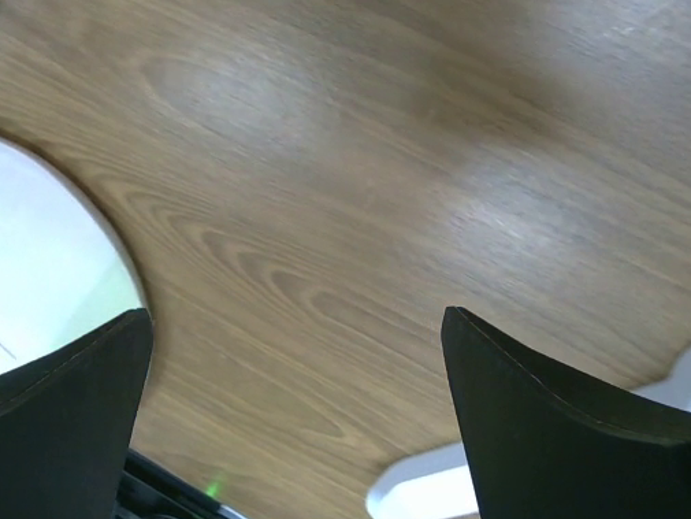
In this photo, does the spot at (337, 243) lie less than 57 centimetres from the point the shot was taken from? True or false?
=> True.
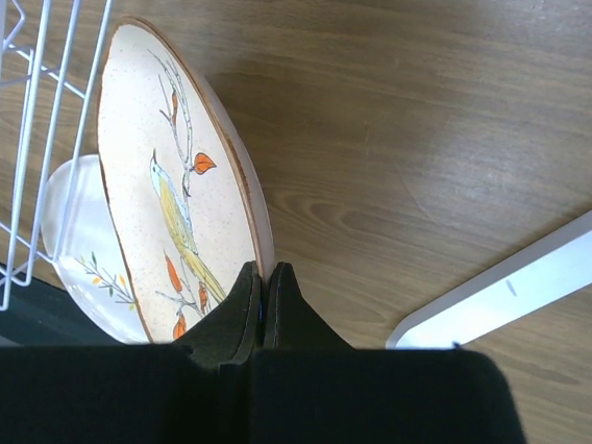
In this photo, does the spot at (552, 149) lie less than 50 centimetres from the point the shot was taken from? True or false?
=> True.
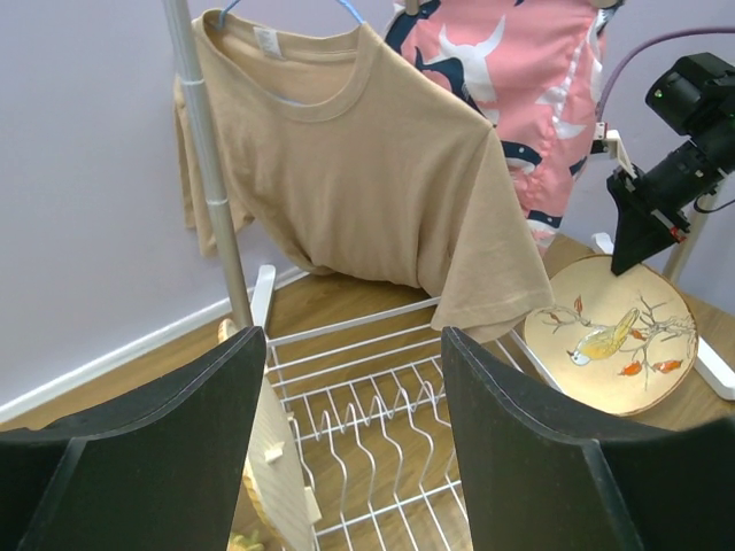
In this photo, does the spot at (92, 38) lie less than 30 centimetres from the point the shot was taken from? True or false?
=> False.
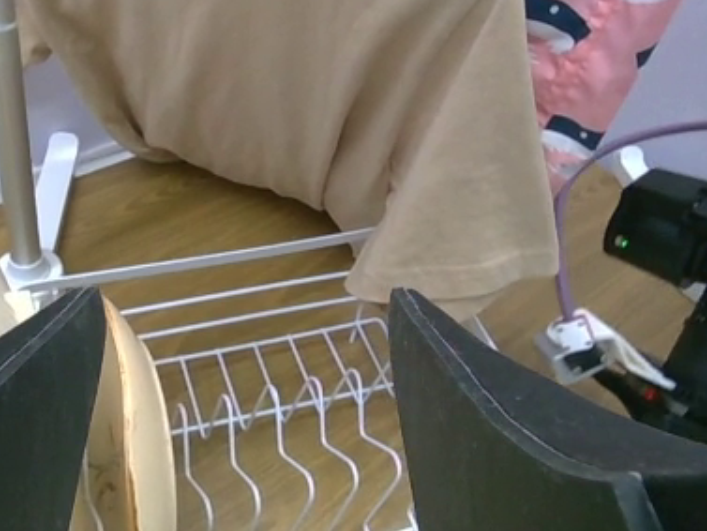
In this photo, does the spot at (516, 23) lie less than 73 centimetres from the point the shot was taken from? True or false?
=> True.
